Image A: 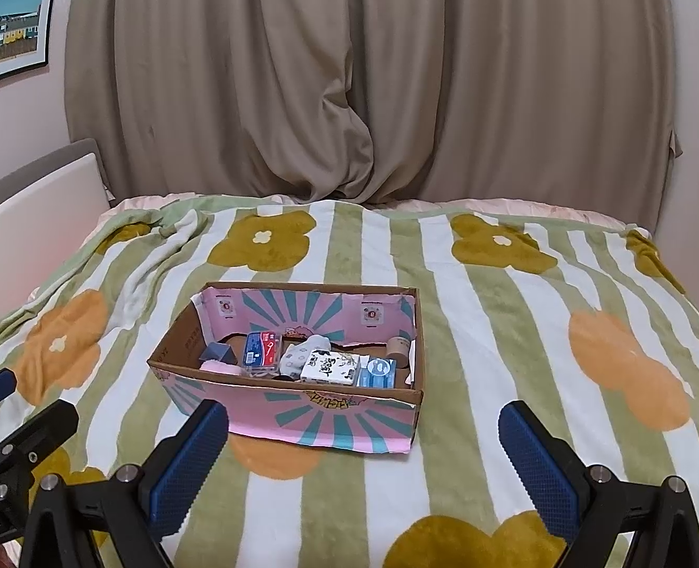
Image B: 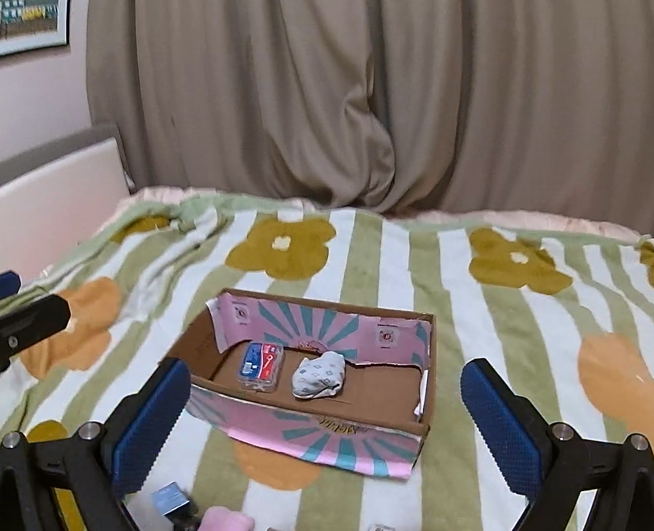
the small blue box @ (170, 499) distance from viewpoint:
10.1 in
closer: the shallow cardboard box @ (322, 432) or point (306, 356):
the shallow cardboard box @ (322, 432)
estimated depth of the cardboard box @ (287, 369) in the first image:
15.3 in
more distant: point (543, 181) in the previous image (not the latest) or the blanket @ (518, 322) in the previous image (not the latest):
point (543, 181) in the previous image (not the latest)
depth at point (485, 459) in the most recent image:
11.8 in
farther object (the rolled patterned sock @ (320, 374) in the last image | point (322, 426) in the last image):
the rolled patterned sock @ (320, 374) in the last image
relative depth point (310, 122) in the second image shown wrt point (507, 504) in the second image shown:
24.5 in
